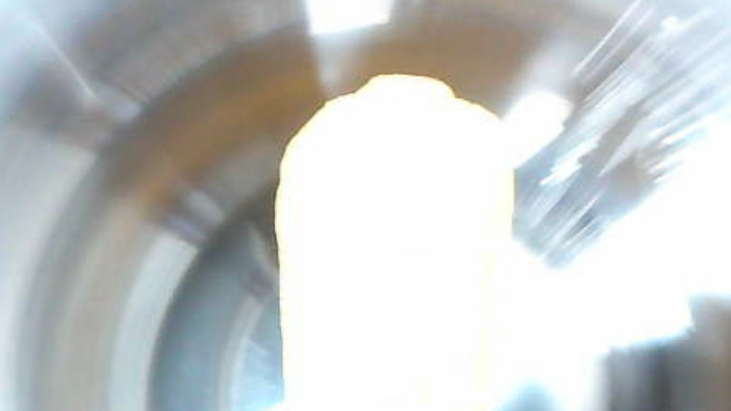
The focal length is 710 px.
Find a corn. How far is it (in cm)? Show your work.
Location: (393, 351)
Endpoints: (285, 378), (485, 378)
Size in pixels = 485 - 285 = 200 px
True size: about 3.1 cm
Distance from the camera = focal length * true size / size in pixels = 710 * 3.1 / 200 = 11.0 cm
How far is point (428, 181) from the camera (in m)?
0.097
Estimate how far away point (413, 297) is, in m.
0.099
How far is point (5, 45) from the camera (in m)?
0.264
